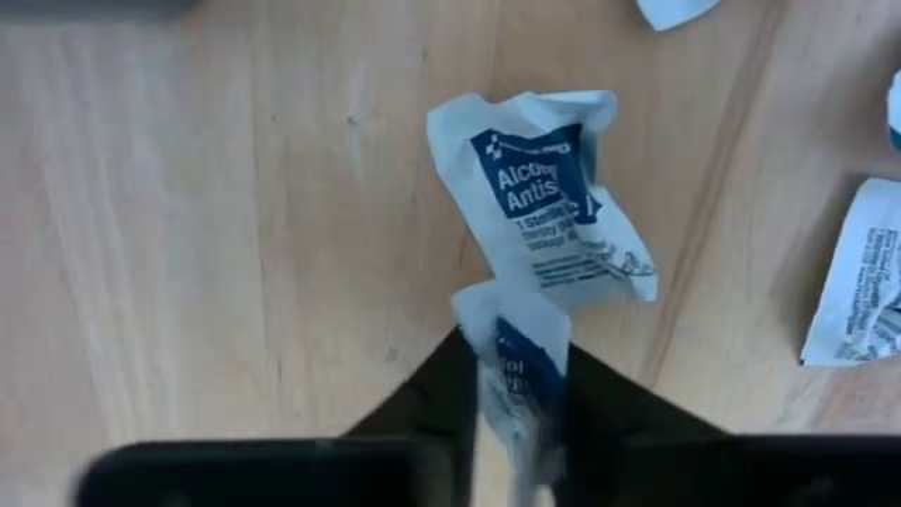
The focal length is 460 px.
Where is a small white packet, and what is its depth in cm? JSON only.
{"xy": [514, 147], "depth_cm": 8.0}
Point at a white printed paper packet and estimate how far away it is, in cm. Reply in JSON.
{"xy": [855, 328], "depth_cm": 9.7}
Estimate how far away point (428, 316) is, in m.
0.101
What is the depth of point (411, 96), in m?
0.083
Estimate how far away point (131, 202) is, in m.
0.091
